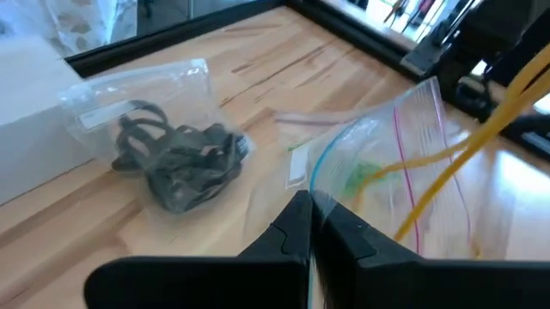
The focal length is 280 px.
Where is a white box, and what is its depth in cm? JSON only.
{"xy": [40, 151], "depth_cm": 23.6}
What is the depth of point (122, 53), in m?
0.379
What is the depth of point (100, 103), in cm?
24.8
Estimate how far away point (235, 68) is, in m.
0.435
